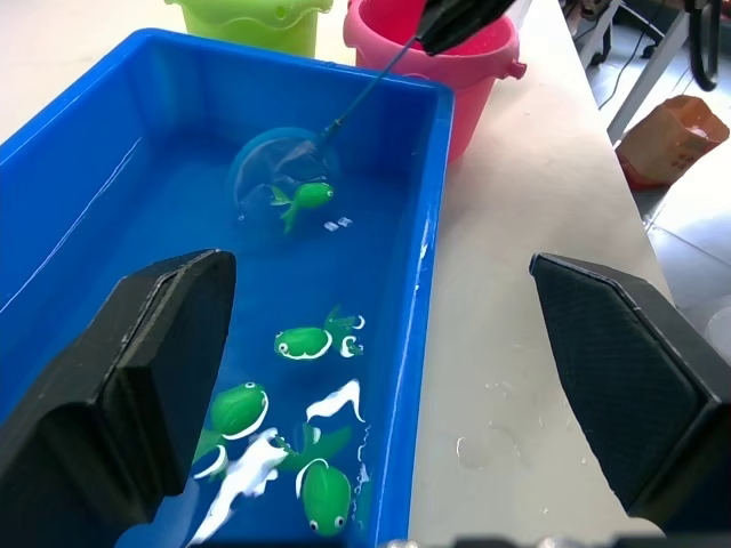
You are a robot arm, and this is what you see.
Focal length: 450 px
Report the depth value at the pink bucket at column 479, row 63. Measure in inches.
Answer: 9.4 inches
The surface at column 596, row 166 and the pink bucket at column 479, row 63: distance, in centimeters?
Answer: 16.0 centimeters
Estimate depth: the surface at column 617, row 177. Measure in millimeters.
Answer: 337 millimeters
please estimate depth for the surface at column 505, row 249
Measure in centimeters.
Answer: 26.8 centimeters
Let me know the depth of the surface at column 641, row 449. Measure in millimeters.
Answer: 65 millimeters
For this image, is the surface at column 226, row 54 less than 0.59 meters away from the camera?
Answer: yes
